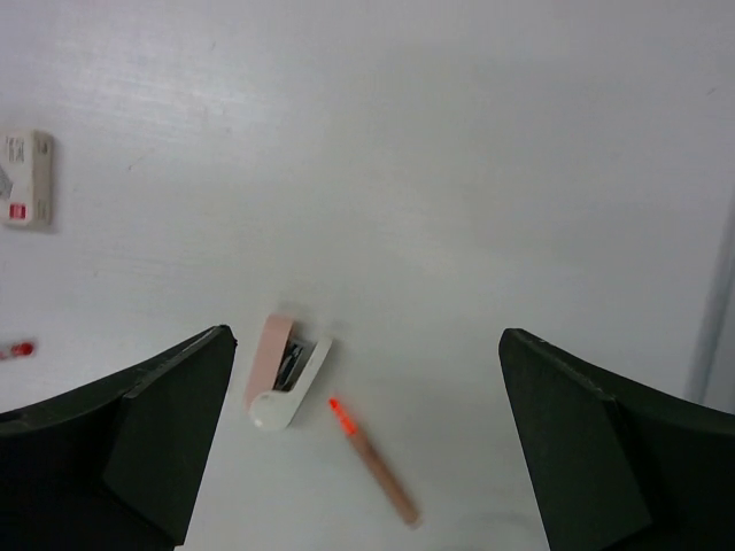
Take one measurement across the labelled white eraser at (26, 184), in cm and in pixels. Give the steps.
True size ≈ 5.4 cm
Edges: (26, 130), (26, 226)
Size in the image = 226 - 130 = 96 px
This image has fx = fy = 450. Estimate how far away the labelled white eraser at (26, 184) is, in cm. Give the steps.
Distance from the camera = focal length * true size / size in the image = 450 * 5.4 / 96 = 25.3 cm
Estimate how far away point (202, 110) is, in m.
0.27
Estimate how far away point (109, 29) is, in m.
0.26
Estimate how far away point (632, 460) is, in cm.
7.4
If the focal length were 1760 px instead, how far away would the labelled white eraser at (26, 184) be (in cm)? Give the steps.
Distance from the camera = focal length * true size / size in the image = 1760 * 5.4 / 96 = 99.0 cm
